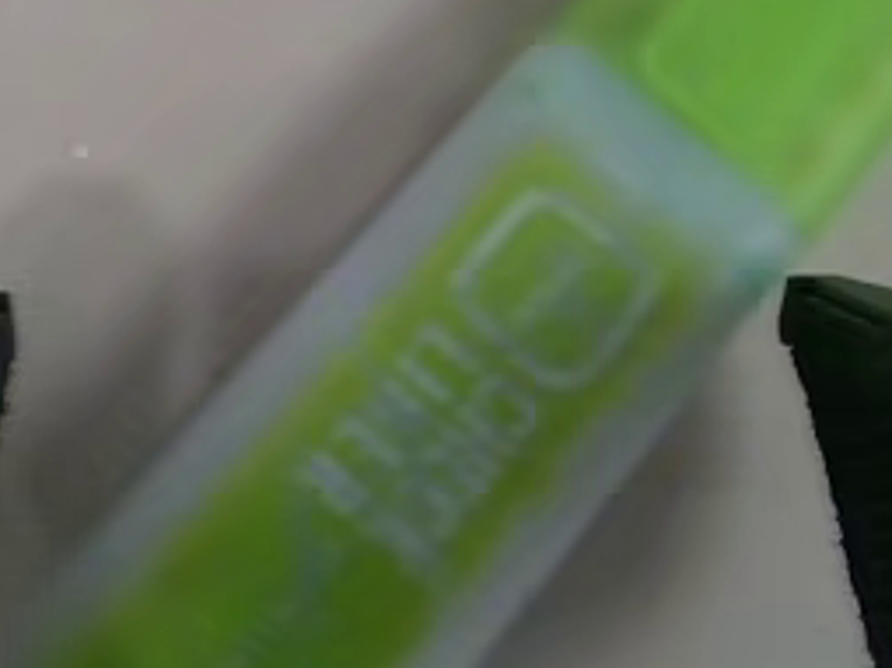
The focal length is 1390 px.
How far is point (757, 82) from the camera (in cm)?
10.0
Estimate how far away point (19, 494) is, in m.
0.109
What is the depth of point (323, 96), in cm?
11.8
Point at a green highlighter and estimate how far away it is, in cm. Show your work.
Pixel: (470, 442)
Edges: (287, 322), (569, 546)
Apparent span = sqrt((569 - 287)^2 + (546 - 322)^2) = 360 px
Physical span ≈ 2.5 cm
Distance = focal length * physical span / apparent span = 1390 * 2.5 / 360 = 9.7 cm
